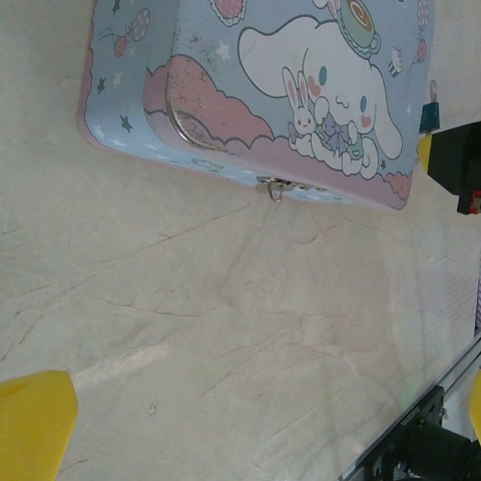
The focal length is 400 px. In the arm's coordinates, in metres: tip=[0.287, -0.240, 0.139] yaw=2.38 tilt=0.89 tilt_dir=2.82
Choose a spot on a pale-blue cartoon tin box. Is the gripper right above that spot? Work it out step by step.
Pale-blue cartoon tin box: at (256, 90)
Where the gripper would land: (66, 302)
Gap right in the picture ≈ 0.039 m
Gap up in the picture ≈ 0.083 m
Picture right, in the arm's axes = (cos(yaw), sin(yaw)) = (cos(2.38), sin(2.38)) = (-0.724, 0.690)
Picture up, in the arm's axes = (-sin(yaw), cos(yaw)) = (-0.690, -0.724)
Move = gap right * picture right + gap up * picture up = 0.039 * (-0.724, 0.690) + 0.083 * (-0.690, -0.724) = (-0.086, -0.033) m
Target = tip + move = (0.287, -0.240) + (-0.086, -0.033) = (0.201, -0.273) m
Length of the move = sqrt((-0.086)^2 + (-0.033)^2) = 0.092 m
Lined up (within 0.02 m)? 0.092 >= 0.02, so no
